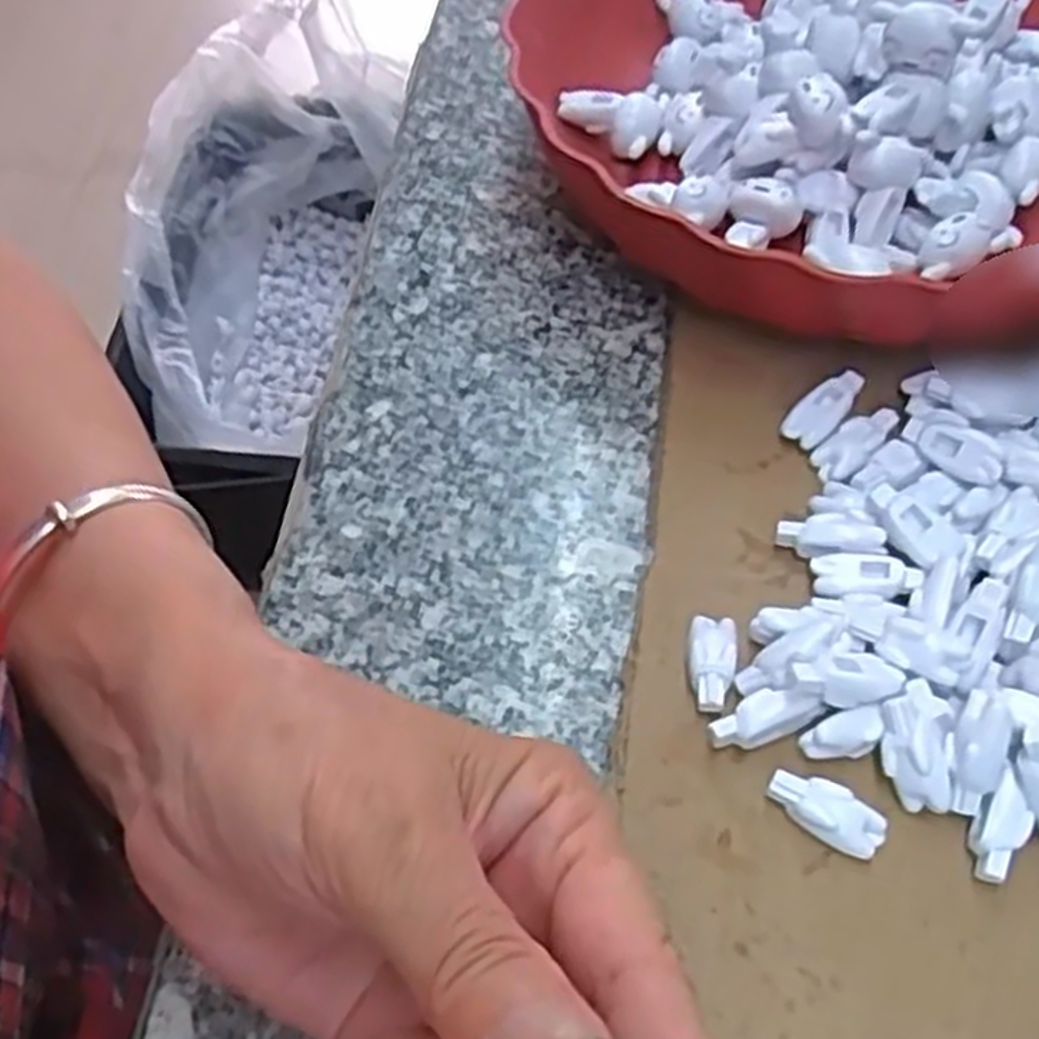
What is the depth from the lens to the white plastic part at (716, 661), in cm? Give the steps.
Edges: (715, 617), (709, 719)
Actual size across the view: about 2.7 cm
Size in the image = sqrt((715 - 709)^2 + (719 - 617)^2) = 102 px
Focal length: about 1060 px
Depth = focal length * actual size / size in the image = 1060 * 2.7 / 102 = 28.1 cm
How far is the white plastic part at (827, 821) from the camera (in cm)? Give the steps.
Edges: (772, 775), (882, 847)
Actual size across the view: about 3.2 cm
Size in the image = sqrt((882 - 772)^2 + (847 - 775)^2) = 131 px
Depth = focal length * actual size / size in the image = 1060 * 3.2 / 131 = 25.9 cm
